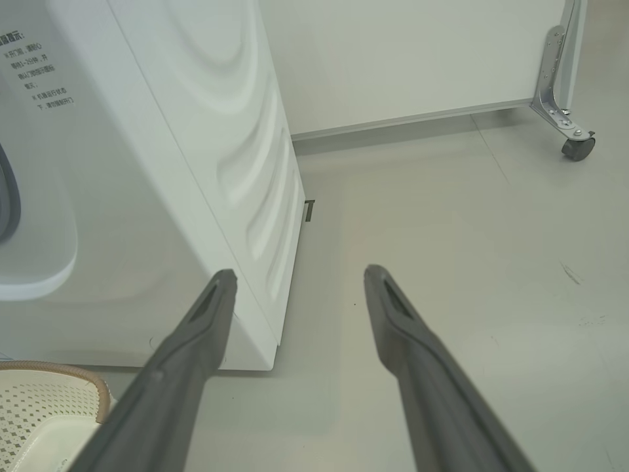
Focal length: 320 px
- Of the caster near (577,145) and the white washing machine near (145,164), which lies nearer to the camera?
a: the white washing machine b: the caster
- a
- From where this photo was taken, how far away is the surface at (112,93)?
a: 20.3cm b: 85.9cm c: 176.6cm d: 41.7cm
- a
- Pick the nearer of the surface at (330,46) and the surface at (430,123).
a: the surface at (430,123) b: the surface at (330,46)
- b
